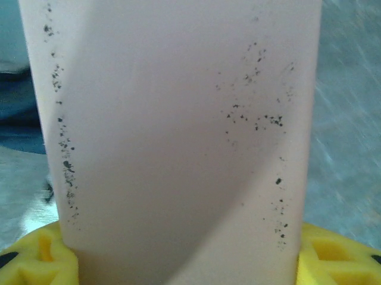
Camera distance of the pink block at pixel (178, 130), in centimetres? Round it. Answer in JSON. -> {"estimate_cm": 6}
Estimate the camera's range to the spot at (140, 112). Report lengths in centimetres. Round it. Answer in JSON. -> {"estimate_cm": 6}
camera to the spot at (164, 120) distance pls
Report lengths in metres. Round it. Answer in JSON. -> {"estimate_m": 0.06}
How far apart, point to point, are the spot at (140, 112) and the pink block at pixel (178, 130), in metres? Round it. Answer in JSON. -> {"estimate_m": 0.01}
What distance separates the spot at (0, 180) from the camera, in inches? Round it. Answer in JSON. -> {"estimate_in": 10}
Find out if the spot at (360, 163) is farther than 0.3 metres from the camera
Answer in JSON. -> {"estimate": false}
